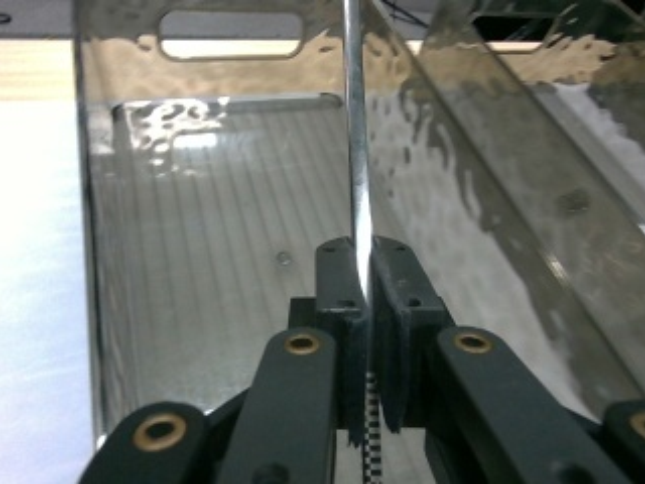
Which lies at the greater depth: pixel <619, 297> or pixel <385, 366>? Tell me briefly.
That's pixel <619, 297>.

What depth does the camera see pixel <551, 311> at in cm? Round it. Tell me briefly.
16 centimeters, roughly.

depth from camera for pixel <29, 412>
Measure in cm. Round it. Tell me briefly.
It's 17 centimeters away.

